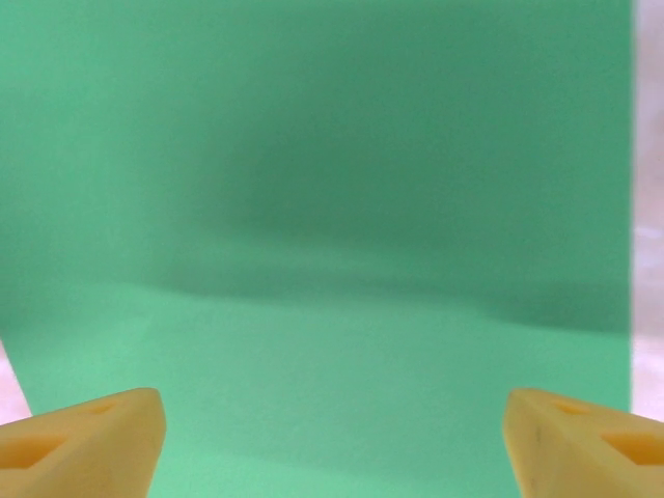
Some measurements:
Q: Looking at this photo, what's the depth of the surface at [122, 443]? No need to be exact.
A: roughly 8 centimetres
Q: Camera distance of the surface at [223, 403]? No need to be exact.
A: roughly 13 centimetres
Q: Which is farther from the spot the photo was taken from, the surface at [292, 68] or the surface at [319, 423]?
A: the surface at [319, 423]
